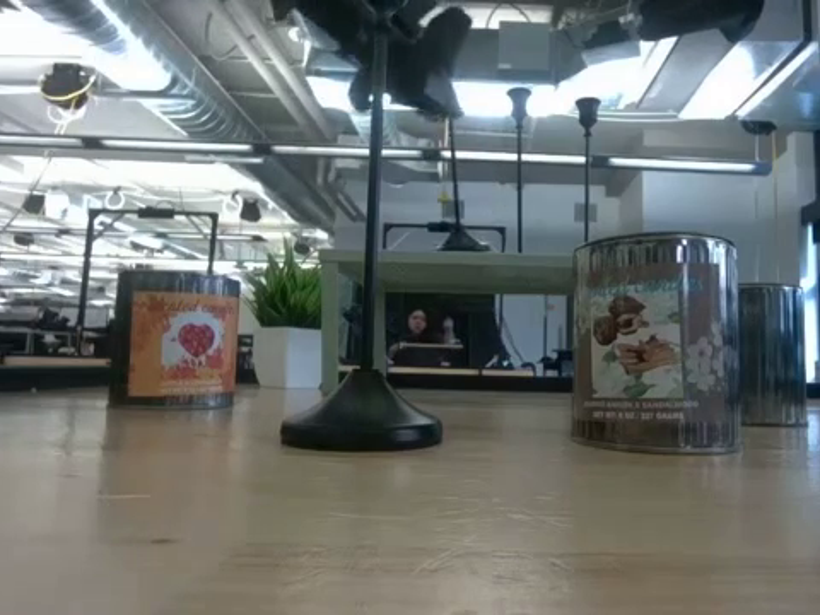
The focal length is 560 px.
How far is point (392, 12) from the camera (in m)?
0.562
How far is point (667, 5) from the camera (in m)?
0.370
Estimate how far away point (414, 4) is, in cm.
57.3
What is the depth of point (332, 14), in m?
0.525
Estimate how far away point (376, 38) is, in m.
0.548
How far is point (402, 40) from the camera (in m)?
0.561
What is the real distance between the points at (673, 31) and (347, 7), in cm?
30.5
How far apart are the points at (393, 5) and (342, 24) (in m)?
0.059
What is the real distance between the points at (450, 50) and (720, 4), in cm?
23.6
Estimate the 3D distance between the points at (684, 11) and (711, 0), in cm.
2.0
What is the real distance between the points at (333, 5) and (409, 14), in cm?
7.9
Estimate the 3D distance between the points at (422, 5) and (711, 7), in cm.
30.5
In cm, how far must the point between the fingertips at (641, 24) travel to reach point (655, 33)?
1.9
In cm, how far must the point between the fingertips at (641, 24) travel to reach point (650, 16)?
2.1
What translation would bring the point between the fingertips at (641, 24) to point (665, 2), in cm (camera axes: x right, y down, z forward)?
0.9, -0.1, -2.6
